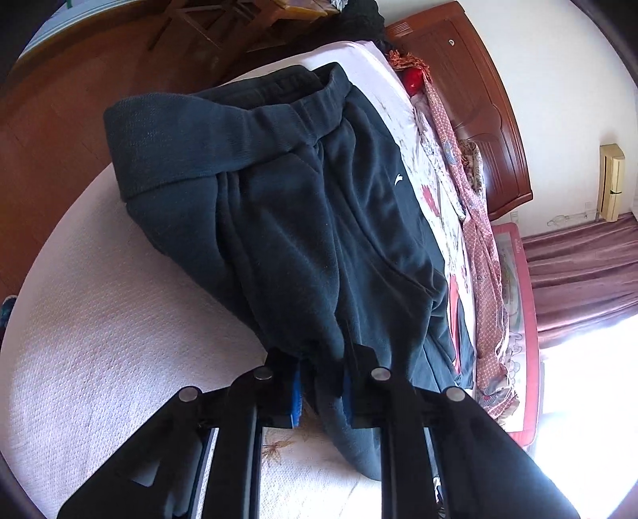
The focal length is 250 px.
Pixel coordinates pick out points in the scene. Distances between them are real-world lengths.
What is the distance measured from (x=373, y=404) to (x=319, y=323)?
0.124 ft

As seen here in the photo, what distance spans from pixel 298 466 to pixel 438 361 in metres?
0.271

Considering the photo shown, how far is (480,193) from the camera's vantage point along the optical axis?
109.7cm

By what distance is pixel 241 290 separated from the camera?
9.6cm

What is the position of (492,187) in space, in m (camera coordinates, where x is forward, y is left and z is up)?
(1.602, -1.462, 0.677)

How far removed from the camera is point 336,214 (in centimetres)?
17.7

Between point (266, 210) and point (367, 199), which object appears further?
point (367, 199)

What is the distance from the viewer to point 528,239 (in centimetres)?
191.9

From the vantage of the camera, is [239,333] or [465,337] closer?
[239,333]

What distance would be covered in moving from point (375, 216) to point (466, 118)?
1.735m

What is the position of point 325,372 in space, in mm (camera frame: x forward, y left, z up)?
(94, -3, -42)

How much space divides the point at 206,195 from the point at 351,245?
0.381ft

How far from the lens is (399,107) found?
0.580 m

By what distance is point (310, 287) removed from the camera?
0.315ft

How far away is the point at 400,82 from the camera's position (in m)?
0.800

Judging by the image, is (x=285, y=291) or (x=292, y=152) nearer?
(x=285, y=291)

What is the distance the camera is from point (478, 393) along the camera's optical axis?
727 mm

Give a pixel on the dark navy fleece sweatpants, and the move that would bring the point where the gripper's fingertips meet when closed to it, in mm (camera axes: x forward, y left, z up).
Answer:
(286, 224), offset (-23, 14, 54)
